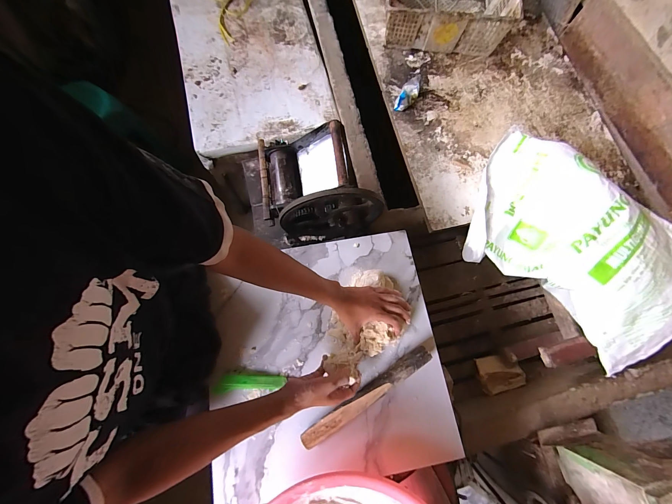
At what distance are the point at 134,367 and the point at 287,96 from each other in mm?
1028

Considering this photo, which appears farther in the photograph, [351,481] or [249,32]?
[249,32]

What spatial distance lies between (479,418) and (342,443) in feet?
1.577

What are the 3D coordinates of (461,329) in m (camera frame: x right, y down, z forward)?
(0.452, 0.278, 1.018)

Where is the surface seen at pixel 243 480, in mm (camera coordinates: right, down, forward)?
(-179, 442, 550)

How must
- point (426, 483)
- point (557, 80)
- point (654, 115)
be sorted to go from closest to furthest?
point (426, 483) → point (654, 115) → point (557, 80)

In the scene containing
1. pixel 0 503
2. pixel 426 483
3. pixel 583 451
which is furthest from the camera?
pixel 583 451

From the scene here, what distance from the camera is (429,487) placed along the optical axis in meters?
0.555

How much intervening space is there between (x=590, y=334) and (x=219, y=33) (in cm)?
160.4

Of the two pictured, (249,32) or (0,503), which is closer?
(0,503)

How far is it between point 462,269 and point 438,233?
161 millimetres

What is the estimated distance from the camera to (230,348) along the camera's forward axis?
24.01 inches

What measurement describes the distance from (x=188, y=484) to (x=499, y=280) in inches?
85.59

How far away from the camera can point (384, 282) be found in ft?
2.039

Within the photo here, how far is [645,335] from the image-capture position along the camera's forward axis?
746 millimetres

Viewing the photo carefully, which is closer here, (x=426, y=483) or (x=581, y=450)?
(x=426, y=483)

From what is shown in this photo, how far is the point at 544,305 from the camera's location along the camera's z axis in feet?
3.420

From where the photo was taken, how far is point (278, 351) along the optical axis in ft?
2.008

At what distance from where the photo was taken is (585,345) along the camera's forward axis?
77.0cm

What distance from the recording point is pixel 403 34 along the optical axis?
1.031 meters

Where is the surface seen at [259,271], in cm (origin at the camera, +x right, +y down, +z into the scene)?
(-11.8, 3.0, 43.5)

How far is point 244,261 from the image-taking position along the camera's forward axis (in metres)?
0.410

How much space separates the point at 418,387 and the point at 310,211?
18.14 inches
